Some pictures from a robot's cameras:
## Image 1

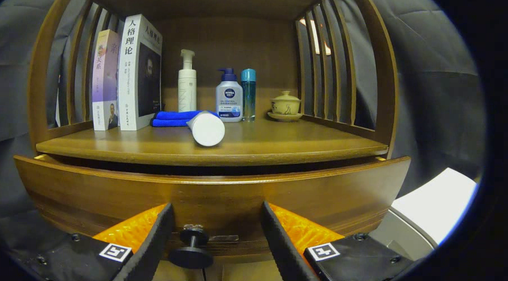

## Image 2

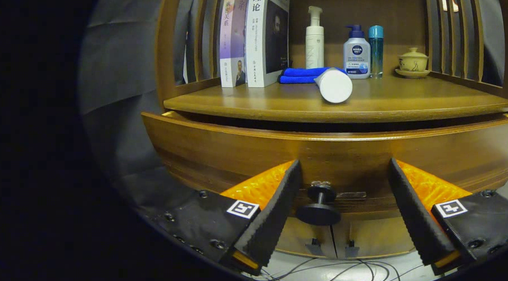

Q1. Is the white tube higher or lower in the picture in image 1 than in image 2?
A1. Lower

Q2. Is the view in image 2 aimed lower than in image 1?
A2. Yes

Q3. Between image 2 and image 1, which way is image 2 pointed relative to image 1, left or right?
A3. Left

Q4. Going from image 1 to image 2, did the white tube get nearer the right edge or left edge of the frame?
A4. Right edge

